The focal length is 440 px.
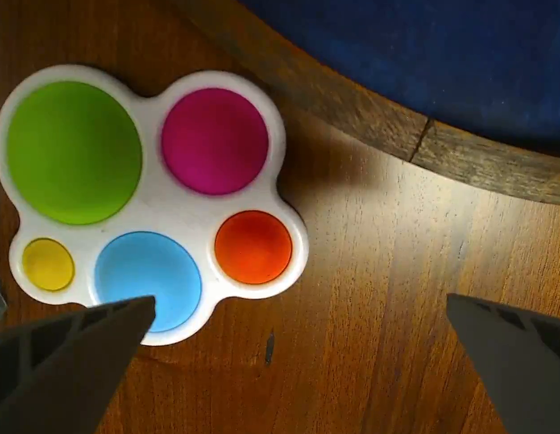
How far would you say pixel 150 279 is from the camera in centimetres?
19.1

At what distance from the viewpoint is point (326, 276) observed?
7.68 inches

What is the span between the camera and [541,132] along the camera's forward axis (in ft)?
0.53

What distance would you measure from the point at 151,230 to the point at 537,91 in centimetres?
16.8

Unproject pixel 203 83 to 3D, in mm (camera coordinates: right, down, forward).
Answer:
(-31, -53, 169)

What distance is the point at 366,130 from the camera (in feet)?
0.42

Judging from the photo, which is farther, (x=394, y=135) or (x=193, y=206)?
(x=193, y=206)

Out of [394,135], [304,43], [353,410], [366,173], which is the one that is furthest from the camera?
[353,410]

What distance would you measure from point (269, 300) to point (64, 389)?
12.5 cm

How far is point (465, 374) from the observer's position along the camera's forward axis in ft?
0.68

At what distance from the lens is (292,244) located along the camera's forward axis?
185 mm

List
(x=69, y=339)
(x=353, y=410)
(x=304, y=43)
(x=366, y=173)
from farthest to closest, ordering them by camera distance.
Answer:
(x=353, y=410)
(x=366, y=173)
(x=304, y=43)
(x=69, y=339)

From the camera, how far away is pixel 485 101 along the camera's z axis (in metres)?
0.16

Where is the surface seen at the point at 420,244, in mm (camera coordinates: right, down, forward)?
(62, 13, 189)

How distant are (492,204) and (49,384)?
176mm

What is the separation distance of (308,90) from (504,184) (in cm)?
6.9

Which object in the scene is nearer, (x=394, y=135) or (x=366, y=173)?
(x=394, y=135)

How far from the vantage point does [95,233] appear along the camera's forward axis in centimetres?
18.7

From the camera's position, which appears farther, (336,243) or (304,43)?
(336,243)

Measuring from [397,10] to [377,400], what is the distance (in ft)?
0.58

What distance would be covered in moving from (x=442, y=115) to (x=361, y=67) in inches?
1.46

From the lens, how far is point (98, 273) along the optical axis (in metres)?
0.19

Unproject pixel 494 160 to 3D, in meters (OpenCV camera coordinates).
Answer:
(0.067, -0.017, 0.129)
